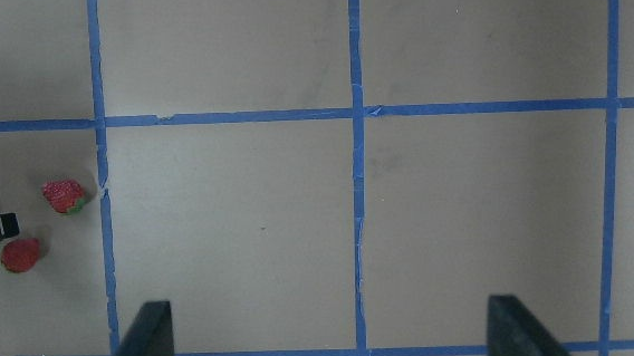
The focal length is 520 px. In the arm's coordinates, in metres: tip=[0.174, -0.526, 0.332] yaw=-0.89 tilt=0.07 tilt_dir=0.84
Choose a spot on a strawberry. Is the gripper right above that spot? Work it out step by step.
Strawberry: pixel (66, 194)
Where the gripper would land: (308, 173)
Error right in the image ≈ -0.220 m
Error up in the image ≈ -0.012 m
Image right, in the arm's axes = (cos(yaw), sin(yaw)) = (cos(-0.89), sin(-0.89)) = (0.629, -0.777)
Image up, in the arm's axes = (-sin(yaw), cos(yaw)) = (0.777, 0.629)
Move = error right × image right + error up × image up = -0.220 × (0.629, -0.777) + (-0.012) × (0.777, 0.629) = (-0.148, 0.163) m
New position = tip + move = (0.174, -0.526) + (-0.148, 0.163) = (0.026, -0.363) m
Distance to move = √((-0.148)² + 0.163²) = 0.220 m
Lined up (within 0.02 m)? 0.220 ≥ 0.02, so no
